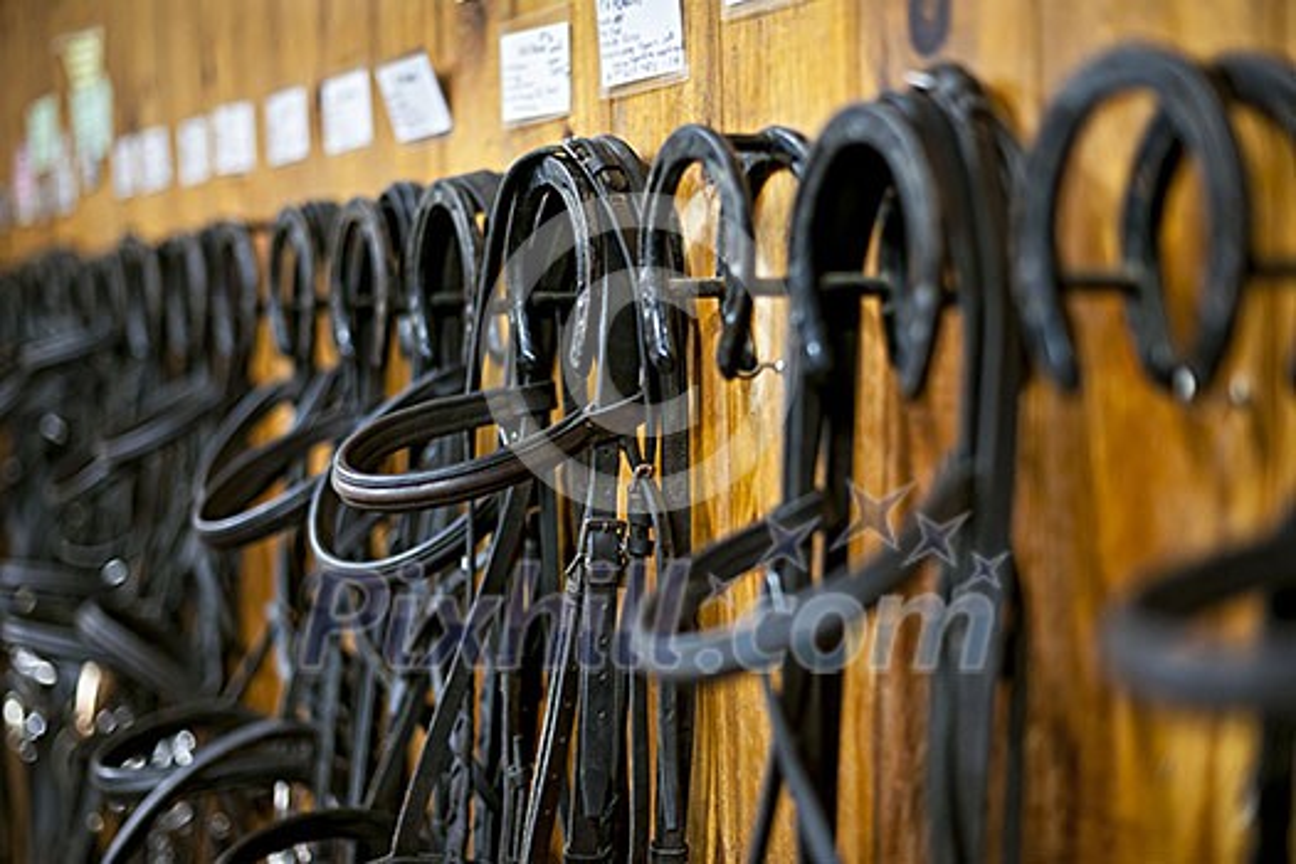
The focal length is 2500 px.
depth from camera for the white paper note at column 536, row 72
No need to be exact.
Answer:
Depth: 1.6 metres.
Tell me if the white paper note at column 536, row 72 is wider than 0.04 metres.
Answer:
yep
